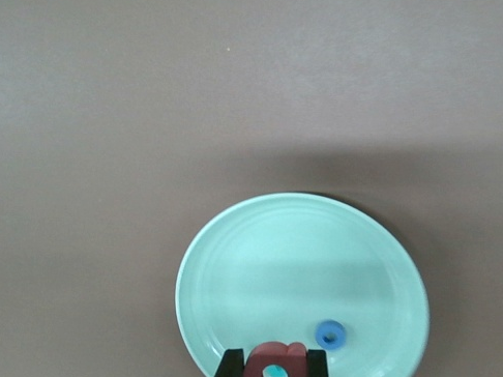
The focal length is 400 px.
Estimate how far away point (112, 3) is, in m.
0.292
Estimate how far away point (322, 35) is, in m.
0.277
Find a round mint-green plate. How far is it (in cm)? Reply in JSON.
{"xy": [286, 263], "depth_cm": 32.3}
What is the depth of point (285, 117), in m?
0.296
